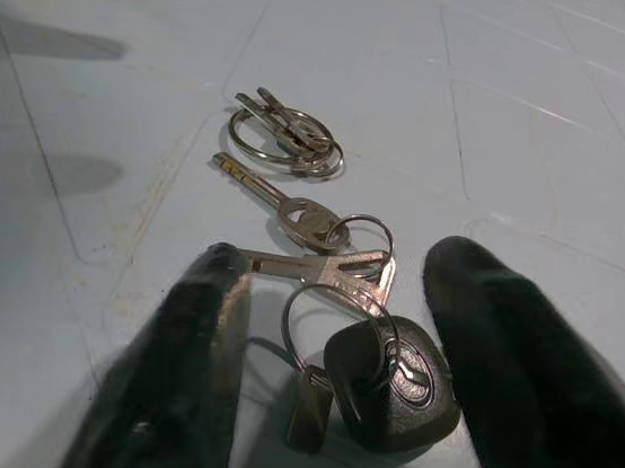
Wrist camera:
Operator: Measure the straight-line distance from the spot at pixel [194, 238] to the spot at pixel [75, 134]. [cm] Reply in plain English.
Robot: My estimate is 5.5 cm.
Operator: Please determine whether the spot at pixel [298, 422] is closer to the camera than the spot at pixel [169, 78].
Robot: Yep
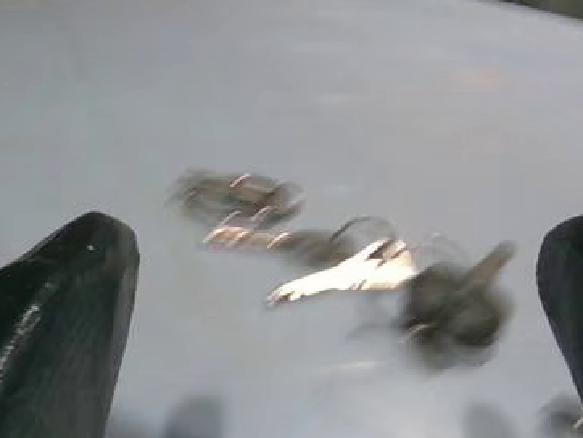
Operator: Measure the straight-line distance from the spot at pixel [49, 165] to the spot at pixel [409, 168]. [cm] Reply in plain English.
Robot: My estimate is 17.0 cm.
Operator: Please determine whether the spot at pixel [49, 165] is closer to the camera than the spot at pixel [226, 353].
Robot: Nope
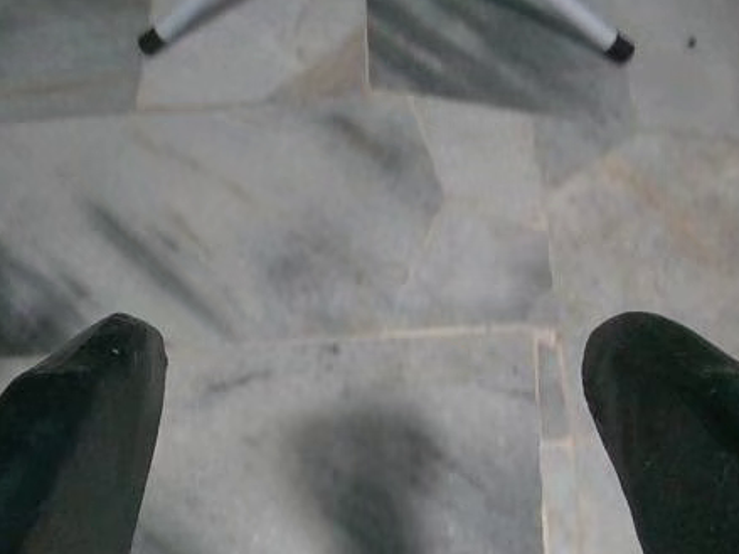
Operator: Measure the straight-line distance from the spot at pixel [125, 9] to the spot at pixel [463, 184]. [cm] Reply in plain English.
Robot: My estimate is 51.7 cm.
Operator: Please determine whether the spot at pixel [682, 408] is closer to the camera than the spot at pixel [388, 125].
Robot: Yep
